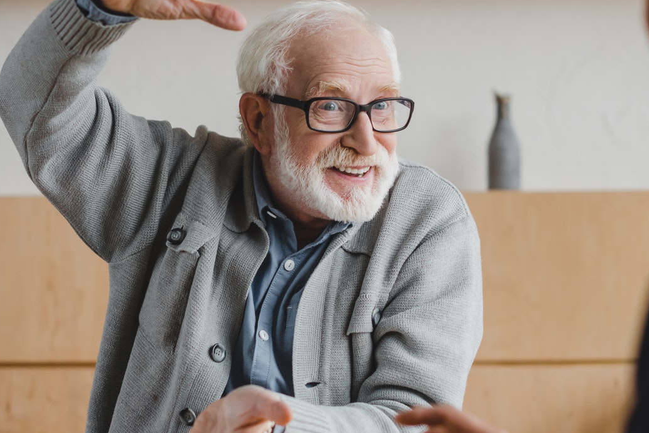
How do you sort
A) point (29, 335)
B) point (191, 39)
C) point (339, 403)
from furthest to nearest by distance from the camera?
point (191, 39) > point (29, 335) > point (339, 403)

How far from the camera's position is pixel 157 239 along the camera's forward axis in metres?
1.70

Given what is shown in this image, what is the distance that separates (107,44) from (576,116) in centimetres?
201

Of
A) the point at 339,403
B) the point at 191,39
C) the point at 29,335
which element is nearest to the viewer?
the point at 339,403

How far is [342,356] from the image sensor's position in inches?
61.9

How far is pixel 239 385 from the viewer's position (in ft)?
5.21

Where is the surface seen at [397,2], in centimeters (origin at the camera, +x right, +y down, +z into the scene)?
(23, -69, 315)

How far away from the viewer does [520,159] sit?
3008 mm

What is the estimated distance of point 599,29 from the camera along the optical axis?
10.5ft

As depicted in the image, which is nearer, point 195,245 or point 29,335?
point 195,245

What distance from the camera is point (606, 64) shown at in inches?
125

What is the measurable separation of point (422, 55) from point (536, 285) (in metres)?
0.88

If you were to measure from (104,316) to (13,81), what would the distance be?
3.91 ft

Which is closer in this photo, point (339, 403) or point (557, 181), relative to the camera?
point (339, 403)

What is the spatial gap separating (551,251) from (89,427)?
4.96 feet

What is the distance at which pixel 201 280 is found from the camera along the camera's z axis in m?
1.59

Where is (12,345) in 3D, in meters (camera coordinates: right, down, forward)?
(-0.88, 0.36, 2.65)

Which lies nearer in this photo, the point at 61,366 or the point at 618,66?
the point at 61,366

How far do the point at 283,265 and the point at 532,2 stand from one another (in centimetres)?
185

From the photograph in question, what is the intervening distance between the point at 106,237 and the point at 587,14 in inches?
80.3

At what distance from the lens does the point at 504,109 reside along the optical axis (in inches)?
117

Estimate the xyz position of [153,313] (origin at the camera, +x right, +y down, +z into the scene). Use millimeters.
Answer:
(-291, 165, 1616)

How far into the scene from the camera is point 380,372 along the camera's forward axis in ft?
4.92
